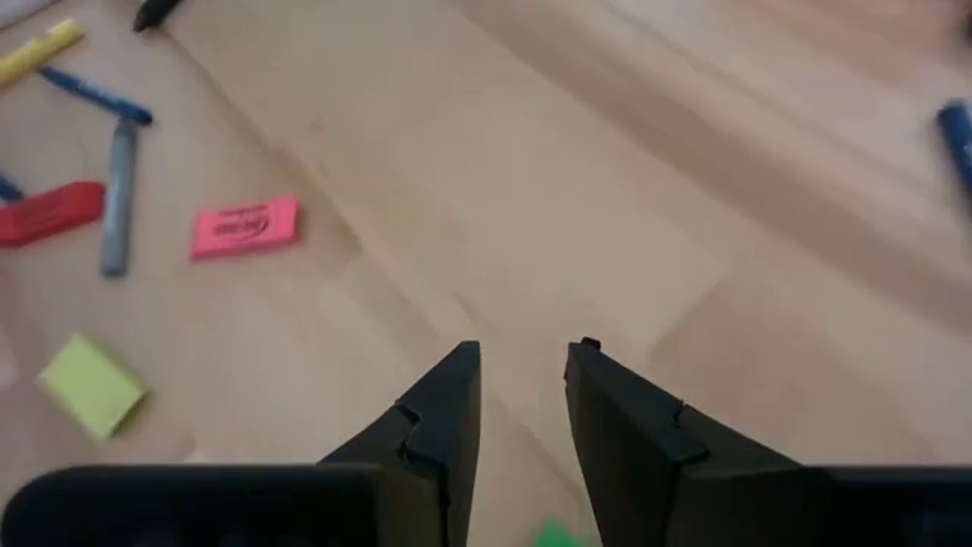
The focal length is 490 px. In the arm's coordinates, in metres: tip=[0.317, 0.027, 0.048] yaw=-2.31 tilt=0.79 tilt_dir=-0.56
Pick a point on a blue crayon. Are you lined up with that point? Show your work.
Blue crayon: at (69, 82)
Where the gripper would land, going straight down: (546, 405)
Offset right in the image: about -0.243 m
Offset up in the image: about 0.171 m
Image right, in the arm's axes = (cos(yaw), sin(yaw)) = (cos(-2.31), sin(-2.31)) = (-0.674, -0.739)
Image up, in the arm's axes = (-sin(yaw), cos(yaw)) = (0.739, -0.674)
Move = offset right * image right + offset up * image up = -0.243 * (-0.674, -0.739) + 0.171 * (0.739, -0.674) = (0.290, 0.064) m
New position = tip + move = (0.317, 0.027) + (0.290, 0.064) = (0.607, 0.091) m
Distance to move = sqrt(0.290^2 + 0.064^2) = 0.297 m
Lined up (within 0.02 m)? 0.297 >= 0.02, so no
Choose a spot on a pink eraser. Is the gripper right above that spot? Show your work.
Pink eraser: at (248, 228)
Where the gripper would land, going straight down: (546, 405)
Offset right in the image: about -0.119 m
Offset up in the image: about 0.073 m
Image right, in the arm's axes = (cos(yaw), sin(yaw)) = (cos(-2.31), sin(-2.31)) = (-0.674, -0.739)
Image up, in the arm's axes = (-sin(yaw), cos(yaw)) = (0.739, -0.674)
Move = offset right * image right + offset up * image up = -0.119 * (-0.674, -0.739) + 0.073 * (0.739, -0.674) = (0.134, 0.039) m
New position = tip + move = (0.317, 0.027) + (0.134, 0.039) = (0.451, 0.066) m
Distance to move = sqrt(0.134^2 + 0.039^2) = 0.140 m
Lined up (within 0.02 m)? 0.140 >= 0.02, so no
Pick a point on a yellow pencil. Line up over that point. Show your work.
Yellow pencil: at (66, 32)
Where the gripper would land, going straight down: (546, 405)
Offset right in the image: about -0.257 m
Offset up in the image: about 0.207 m
Image right, in the arm's axes = (cos(yaw), sin(yaw)) = (cos(-2.31), sin(-2.31)) = (-0.674, -0.739)
Image up, in the arm's axes = (-sin(yaw), cos(yaw)) = (0.739, -0.674)
Move = offset right * image right + offset up * image up = -0.257 * (-0.674, -0.739) + 0.207 * (0.739, -0.674) = (0.326, 0.050) m
New position = tip + move = (0.317, 0.027) + (0.326, 0.050) = (0.643, 0.077) m
Distance to move = sqrt(0.326^2 + 0.050^2) = 0.330 m
Lined up already (within 0.02 m)? 0.330 >= 0.02, so no
